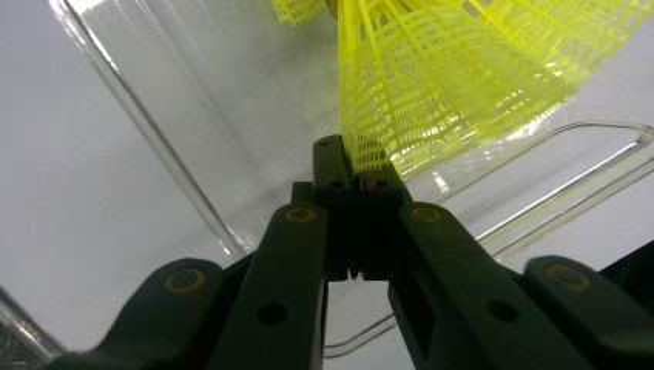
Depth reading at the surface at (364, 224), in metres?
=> About 0.088 meters.
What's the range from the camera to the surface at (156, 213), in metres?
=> About 0.146 meters.
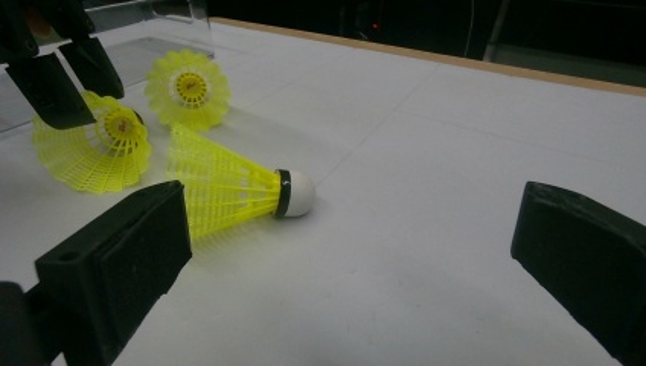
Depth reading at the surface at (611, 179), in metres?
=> About 0.226 meters.
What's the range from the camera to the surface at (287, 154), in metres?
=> About 0.245 meters.
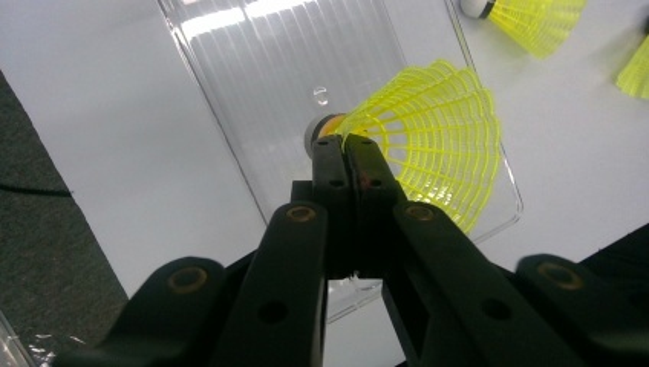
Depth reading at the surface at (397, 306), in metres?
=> About 0.080 meters.
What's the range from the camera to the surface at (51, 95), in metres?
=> About 0.223 meters.
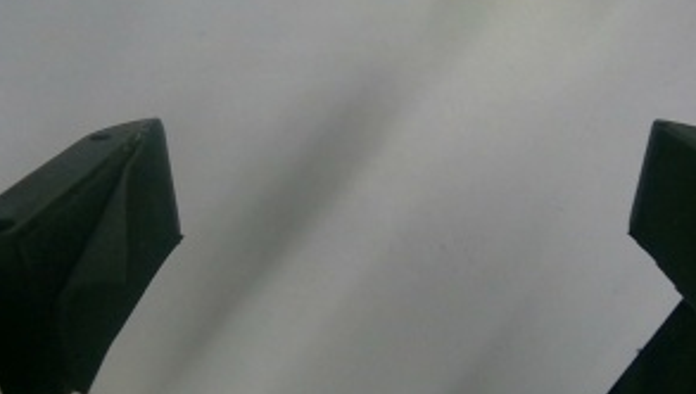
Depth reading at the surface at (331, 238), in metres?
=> About 0.170 meters.
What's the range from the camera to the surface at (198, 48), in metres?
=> About 0.149 meters.
